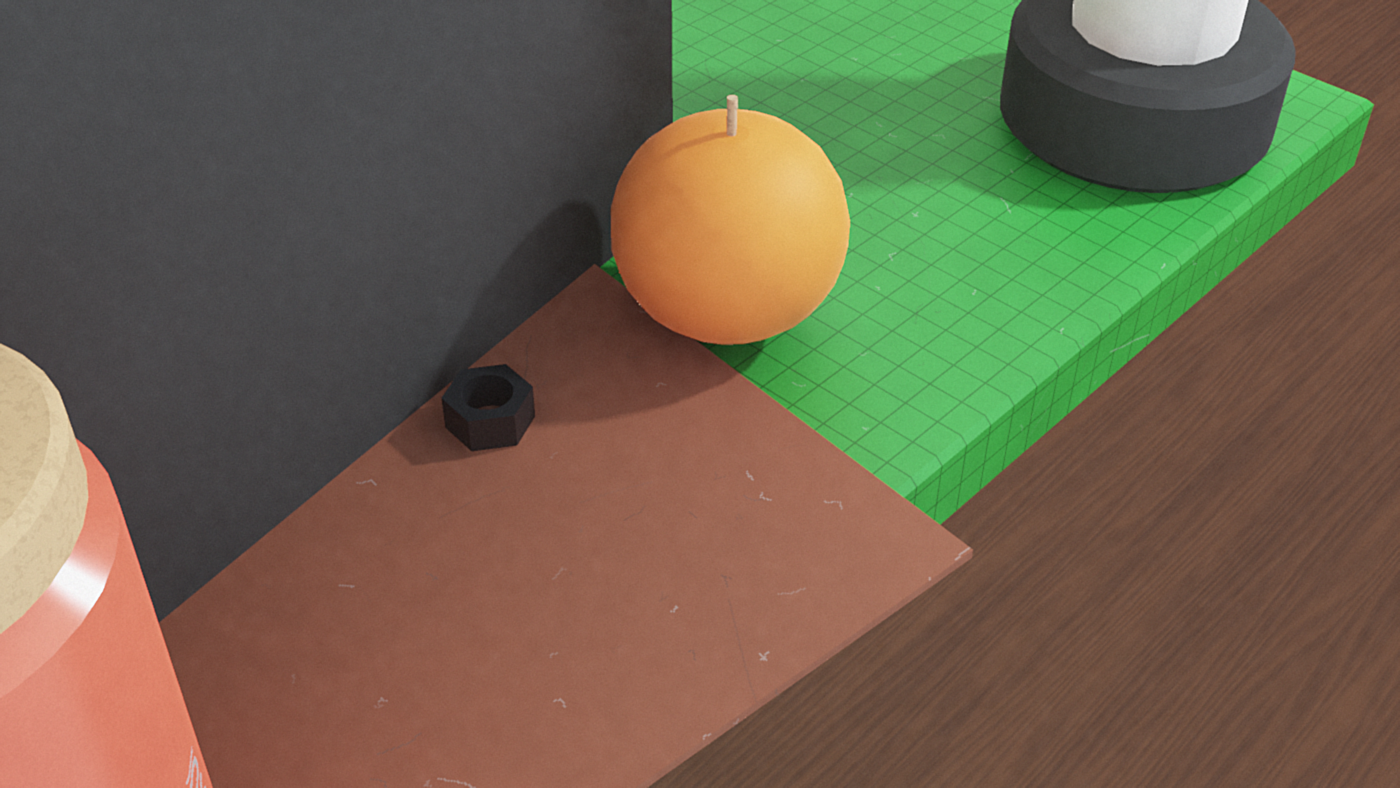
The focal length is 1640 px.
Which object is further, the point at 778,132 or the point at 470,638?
the point at 778,132

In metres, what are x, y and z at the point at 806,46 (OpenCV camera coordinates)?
(0.036, -0.116, 0.546)

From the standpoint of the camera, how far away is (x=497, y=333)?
1.392ft

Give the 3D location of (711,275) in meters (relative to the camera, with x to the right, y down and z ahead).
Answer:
(0.003, -0.028, 0.391)

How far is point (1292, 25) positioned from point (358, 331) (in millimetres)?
2104

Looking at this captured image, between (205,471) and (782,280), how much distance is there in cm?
14.0

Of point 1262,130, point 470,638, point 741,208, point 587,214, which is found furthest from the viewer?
point 1262,130

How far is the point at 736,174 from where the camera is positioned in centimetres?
39.0

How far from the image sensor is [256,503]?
1.207 feet

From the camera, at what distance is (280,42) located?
319mm

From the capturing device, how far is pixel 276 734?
1.095 feet

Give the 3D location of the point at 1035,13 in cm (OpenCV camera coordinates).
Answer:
(10.1, -11.5, 49.3)

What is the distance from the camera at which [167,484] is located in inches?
13.41

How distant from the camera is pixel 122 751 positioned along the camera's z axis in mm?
245

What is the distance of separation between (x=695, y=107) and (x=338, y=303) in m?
0.186

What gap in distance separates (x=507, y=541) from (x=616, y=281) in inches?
3.90

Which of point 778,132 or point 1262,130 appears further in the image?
point 1262,130

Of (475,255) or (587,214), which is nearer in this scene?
(475,255)

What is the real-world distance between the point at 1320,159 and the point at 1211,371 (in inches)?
48.14

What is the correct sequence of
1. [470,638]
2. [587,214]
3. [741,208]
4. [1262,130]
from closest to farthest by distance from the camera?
[470,638]
[741,208]
[587,214]
[1262,130]

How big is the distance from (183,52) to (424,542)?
0.126 meters

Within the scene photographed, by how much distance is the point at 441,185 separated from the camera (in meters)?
0.380

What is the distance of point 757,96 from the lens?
0.523 metres
